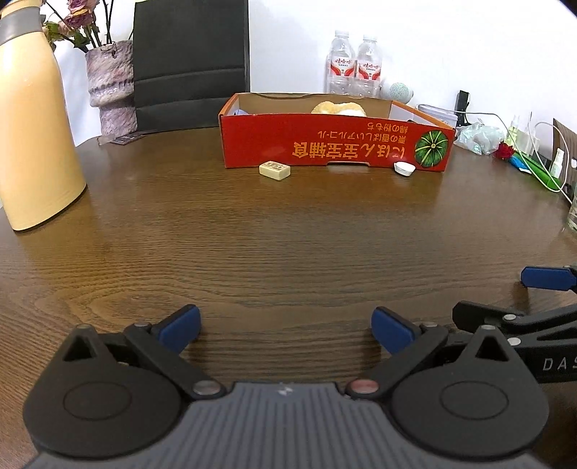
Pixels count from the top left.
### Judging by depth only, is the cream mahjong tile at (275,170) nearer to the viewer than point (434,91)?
yes

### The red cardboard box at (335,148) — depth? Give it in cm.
32.6 centimetres, roughly.

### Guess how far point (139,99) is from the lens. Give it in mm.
It's about 462 millimetres away.

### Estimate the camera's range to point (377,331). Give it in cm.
It's about 13.6 centimetres away.

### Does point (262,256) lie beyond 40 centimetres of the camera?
no

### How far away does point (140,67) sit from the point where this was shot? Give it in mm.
That's 420 millimetres.

